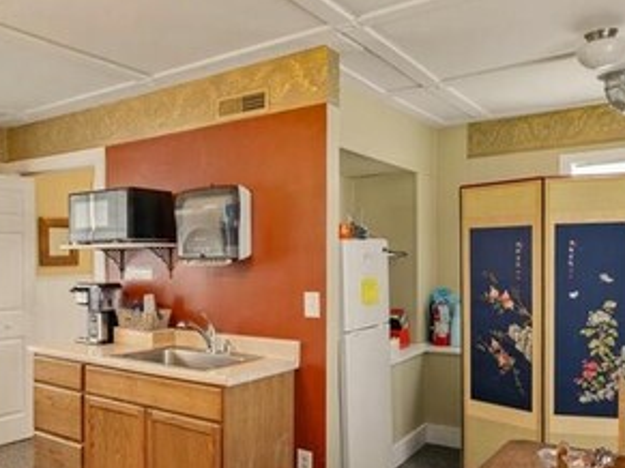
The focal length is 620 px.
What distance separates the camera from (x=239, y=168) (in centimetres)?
371

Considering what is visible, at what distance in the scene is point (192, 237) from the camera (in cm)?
367

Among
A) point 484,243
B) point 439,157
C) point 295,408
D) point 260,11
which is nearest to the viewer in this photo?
point 260,11

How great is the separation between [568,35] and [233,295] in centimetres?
216

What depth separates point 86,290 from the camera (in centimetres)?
402

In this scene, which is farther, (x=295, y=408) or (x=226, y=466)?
(x=295, y=408)

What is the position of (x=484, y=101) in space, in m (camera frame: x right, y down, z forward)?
(1.11, -0.90, 4.69)

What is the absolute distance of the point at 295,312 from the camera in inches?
138

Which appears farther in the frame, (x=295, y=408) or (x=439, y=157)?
(x=439, y=157)

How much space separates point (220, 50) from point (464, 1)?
47.2 inches

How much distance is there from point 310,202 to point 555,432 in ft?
6.35

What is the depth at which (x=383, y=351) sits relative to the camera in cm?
410

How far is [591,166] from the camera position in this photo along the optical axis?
499 centimetres

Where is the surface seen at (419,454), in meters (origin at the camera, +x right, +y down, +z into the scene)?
(0.79, 1.73, 5.10)

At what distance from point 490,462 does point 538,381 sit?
67.2 inches

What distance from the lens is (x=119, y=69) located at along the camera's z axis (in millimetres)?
3538

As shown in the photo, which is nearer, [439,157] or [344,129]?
[344,129]

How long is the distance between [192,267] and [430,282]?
2.25m

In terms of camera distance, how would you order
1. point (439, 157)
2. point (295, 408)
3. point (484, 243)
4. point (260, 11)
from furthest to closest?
point (439, 157)
point (484, 243)
point (295, 408)
point (260, 11)

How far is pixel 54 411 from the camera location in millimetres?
3484

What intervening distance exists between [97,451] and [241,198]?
167 centimetres

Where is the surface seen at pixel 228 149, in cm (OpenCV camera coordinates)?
(-52, -51, 375)

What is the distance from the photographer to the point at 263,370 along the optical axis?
3.19 metres
